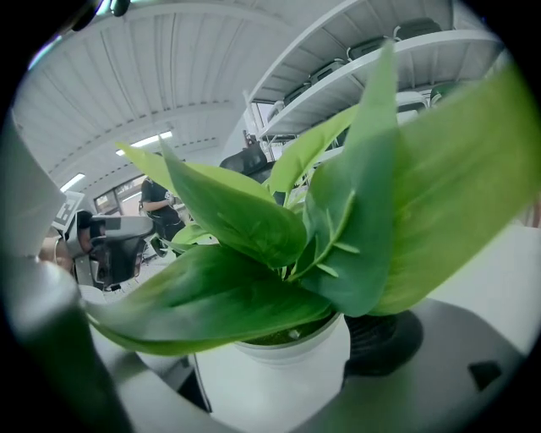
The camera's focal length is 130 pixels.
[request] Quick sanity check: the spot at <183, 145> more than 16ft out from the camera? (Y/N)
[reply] N
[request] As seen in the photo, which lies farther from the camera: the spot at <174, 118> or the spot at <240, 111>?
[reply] The spot at <240, 111>
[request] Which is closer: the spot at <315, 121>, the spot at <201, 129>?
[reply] The spot at <315, 121>
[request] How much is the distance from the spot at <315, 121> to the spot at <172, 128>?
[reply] 10.4ft
